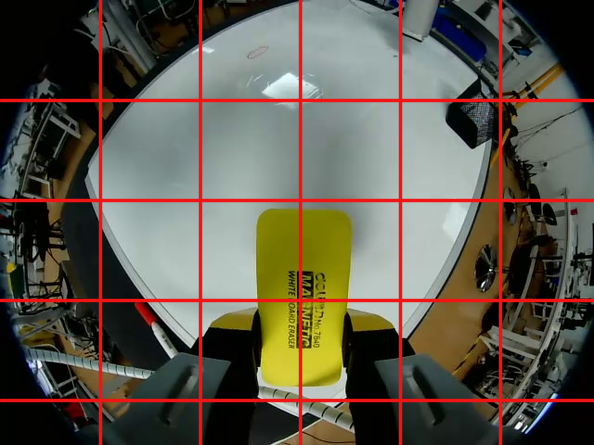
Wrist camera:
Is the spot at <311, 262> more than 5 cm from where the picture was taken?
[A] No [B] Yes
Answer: [B] Yes
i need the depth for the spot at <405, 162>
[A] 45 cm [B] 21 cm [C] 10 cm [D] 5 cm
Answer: [B] 21 cm
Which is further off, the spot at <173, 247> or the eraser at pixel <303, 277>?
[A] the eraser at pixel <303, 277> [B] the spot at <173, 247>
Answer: [B] the spot at <173, 247>
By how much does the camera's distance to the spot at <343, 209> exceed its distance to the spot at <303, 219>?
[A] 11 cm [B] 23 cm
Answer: [A] 11 cm
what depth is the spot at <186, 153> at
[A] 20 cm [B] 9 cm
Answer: [A] 20 cm
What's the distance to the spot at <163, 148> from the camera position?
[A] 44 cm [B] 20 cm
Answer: [B] 20 cm
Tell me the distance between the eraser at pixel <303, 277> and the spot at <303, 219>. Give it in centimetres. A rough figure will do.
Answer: 3 cm
